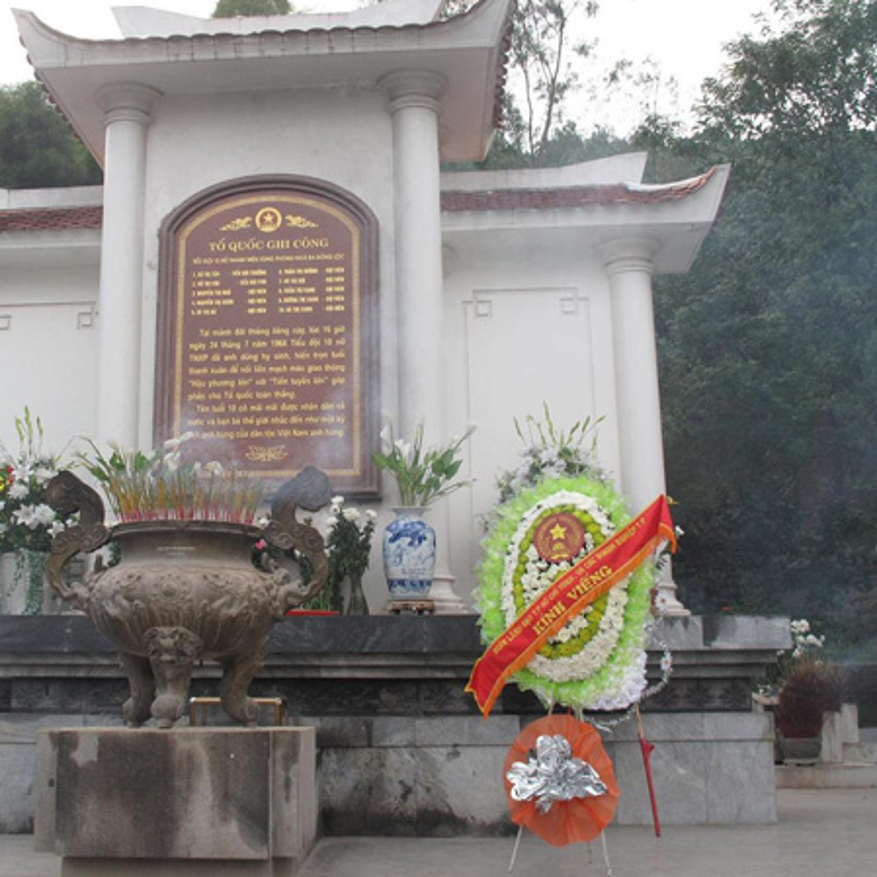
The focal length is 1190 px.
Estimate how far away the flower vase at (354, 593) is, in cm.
791.4
